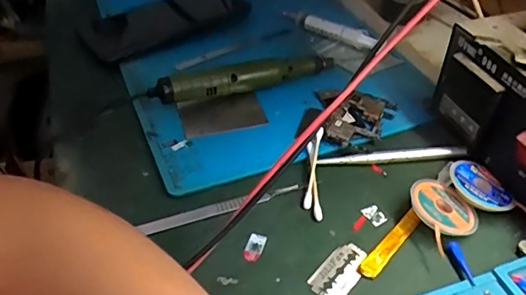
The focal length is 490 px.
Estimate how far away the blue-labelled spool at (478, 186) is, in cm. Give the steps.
Edges: (454, 161), (504, 211)
True size parallel to the image plane ≈ 4.8 cm
Size in the image = √((504 - 454)² + (211 - 161)²) = 71 px
Depth = focal length · true size / size in the image = 490 · 4.8 / 71 = 33.1 cm
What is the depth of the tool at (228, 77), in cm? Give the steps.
Edges: (145, 94), (334, 61)
True size parallel to the image plane ≈ 16.3 cm
Size in the image = √((334 - 145)² + (94 - 61)²) = 192 px
Depth = focal length · true size / size in the image = 490 · 16.3 / 192 = 41.6 cm
